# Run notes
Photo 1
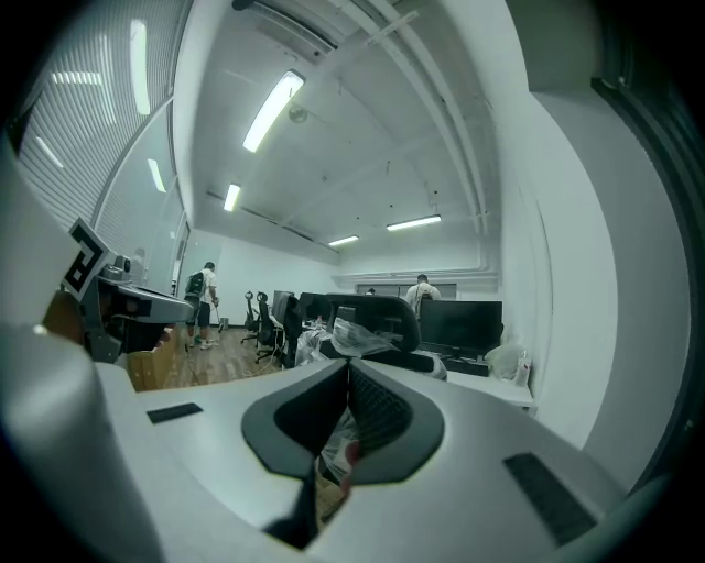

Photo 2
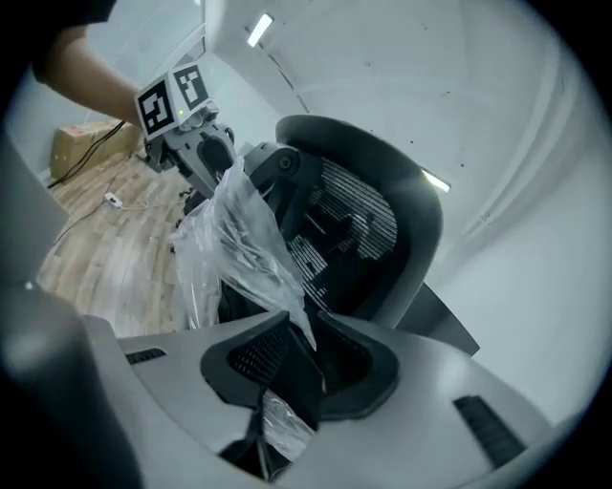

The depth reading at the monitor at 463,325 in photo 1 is 3.6 feet.
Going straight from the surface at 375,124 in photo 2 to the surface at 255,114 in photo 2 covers 10.5 feet.
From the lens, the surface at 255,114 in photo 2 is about 10.3 feet away.
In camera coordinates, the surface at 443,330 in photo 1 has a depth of 4.0 feet.
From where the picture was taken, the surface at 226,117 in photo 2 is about 9.3 feet away.
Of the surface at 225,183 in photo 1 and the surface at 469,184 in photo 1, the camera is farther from the surface at 225,183 in photo 1.
